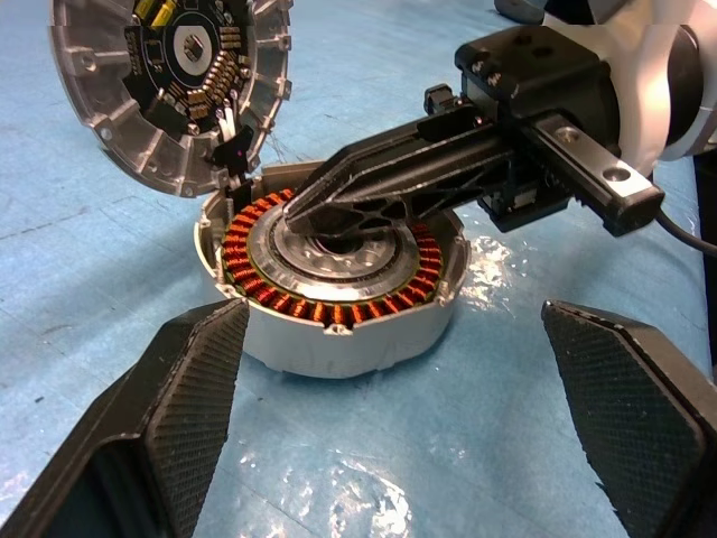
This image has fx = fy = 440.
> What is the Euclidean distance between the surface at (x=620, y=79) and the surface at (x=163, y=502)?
149 mm
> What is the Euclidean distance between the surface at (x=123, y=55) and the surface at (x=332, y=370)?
101 mm
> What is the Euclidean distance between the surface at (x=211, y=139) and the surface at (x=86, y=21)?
51 mm
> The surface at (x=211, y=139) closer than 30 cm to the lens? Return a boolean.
True
